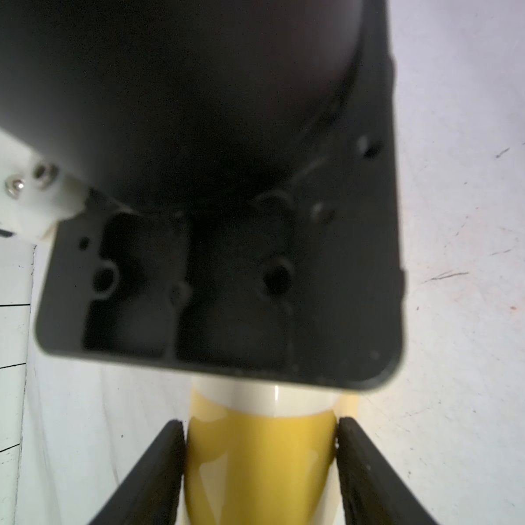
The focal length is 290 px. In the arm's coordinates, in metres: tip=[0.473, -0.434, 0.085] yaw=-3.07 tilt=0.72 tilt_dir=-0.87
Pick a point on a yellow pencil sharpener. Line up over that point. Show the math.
Yellow pencil sharpener: at (260, 454)
Going straight down, the gripper lands at: (243, 428)
Offset right in the image ≈ 0.014 m
Offset up in the image ≈ 0.004 m
Image right, in the arm's axes = (cos(yaw), sin(yaw)) = (cos(-3.07), sin(-3.07)) = (-0.997, -0.072)
Image up, in the arm's axes = (-sin(yaw), cos(yaw)) = (0.072, -0.997)
Move = offset right × image right + offset up × image up = 0.014 × (-0.997, -0.072) + 0.004 × (0.072, -0.997) = (-0.014, -0.005) m
Goal = tip + move = (0.473, -0.434) + (-0.014, -0.005) = (0.459, -0.439) m
Distance to move = √((-0.014)² + (-0.005)²) = 0.015 m
Lined up already (within 0.02 m)? 0.015 < 0.02, so yes
